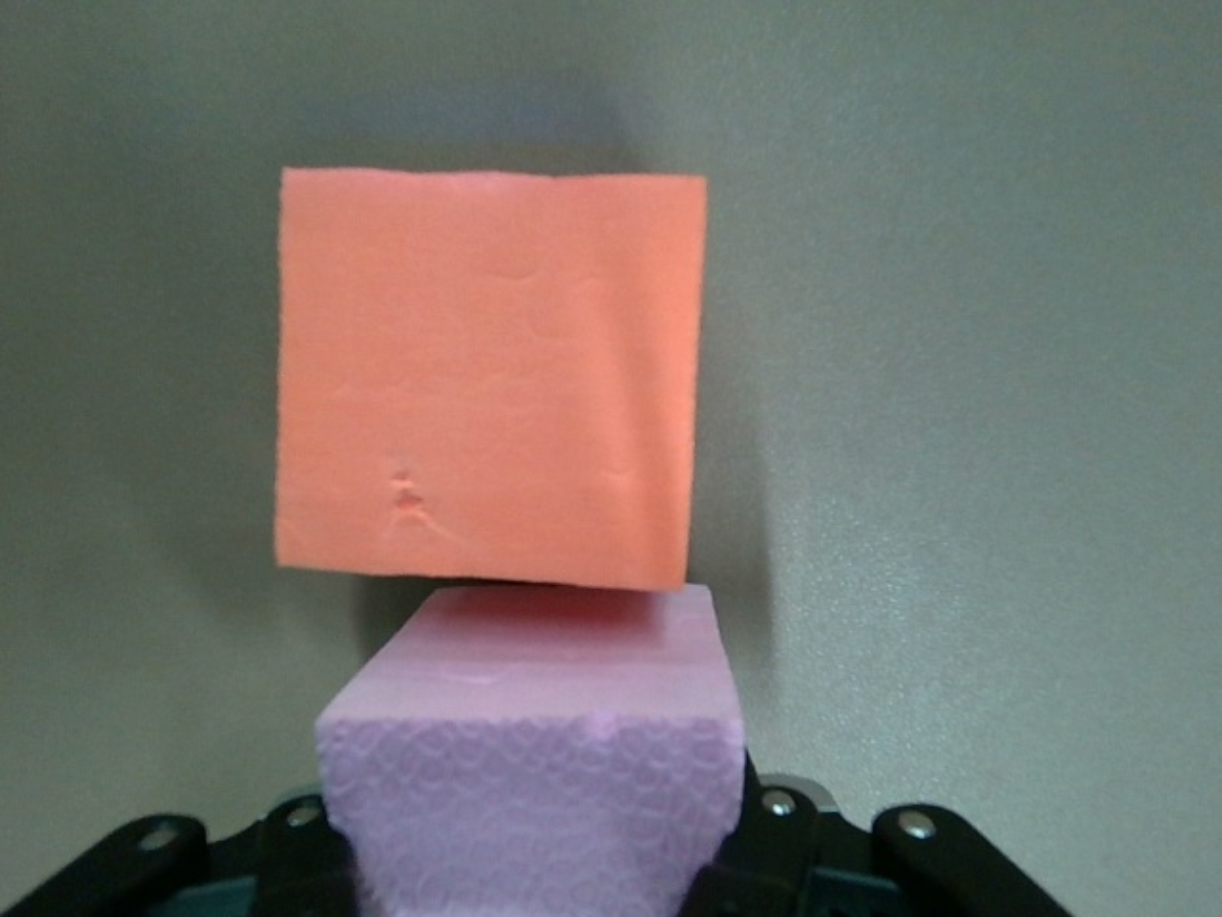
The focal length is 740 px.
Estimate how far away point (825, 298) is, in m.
0.159
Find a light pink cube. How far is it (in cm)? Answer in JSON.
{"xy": [535, 765], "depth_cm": 9.9}
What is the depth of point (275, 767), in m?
0.175
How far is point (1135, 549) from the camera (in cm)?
16.0
